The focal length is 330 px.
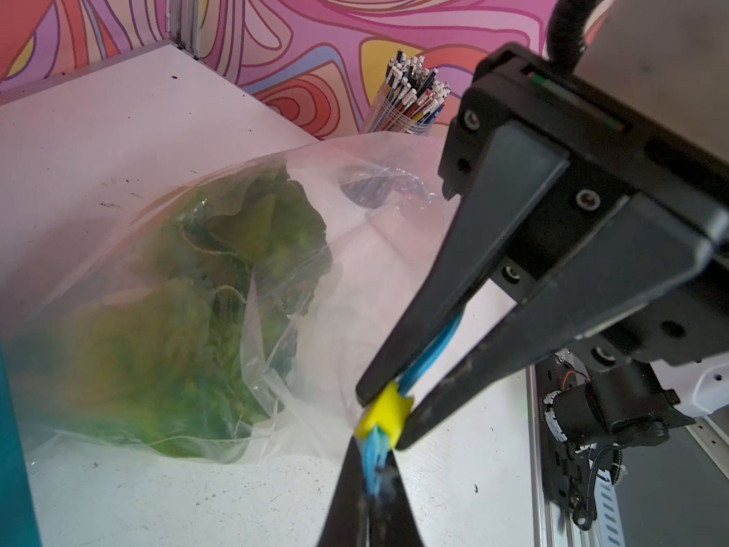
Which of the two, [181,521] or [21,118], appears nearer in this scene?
[181,521]

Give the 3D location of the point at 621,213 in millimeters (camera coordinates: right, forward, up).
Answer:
(64, 82, 14)

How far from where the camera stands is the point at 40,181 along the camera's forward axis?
0.33 m

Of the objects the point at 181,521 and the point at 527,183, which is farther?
the point at 181,521

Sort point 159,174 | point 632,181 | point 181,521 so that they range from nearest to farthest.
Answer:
point 632,181, point 181,521, point 159,174

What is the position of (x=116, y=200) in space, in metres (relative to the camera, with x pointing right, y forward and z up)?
(-0.266, 0.354, 0.073)

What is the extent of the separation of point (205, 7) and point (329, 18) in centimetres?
22.6

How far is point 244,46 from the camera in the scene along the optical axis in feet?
1.89

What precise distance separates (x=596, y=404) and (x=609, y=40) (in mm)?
425

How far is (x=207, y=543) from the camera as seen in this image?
0.24m

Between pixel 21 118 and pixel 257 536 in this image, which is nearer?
pixel 257 536

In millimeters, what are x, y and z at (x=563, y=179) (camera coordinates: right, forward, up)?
(58, 97, 26)

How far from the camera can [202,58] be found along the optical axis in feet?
2.01

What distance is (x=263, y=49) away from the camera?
1.864 ft

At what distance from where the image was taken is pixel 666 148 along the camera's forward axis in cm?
8.9

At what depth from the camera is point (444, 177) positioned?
142 mm

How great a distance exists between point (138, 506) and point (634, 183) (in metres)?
0.33

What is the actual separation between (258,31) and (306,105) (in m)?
0.13

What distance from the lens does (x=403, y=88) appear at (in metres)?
0.40

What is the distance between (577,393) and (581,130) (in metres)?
0.42

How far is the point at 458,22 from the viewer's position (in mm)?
455

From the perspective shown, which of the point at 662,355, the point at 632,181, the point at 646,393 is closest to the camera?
the point at 632,181
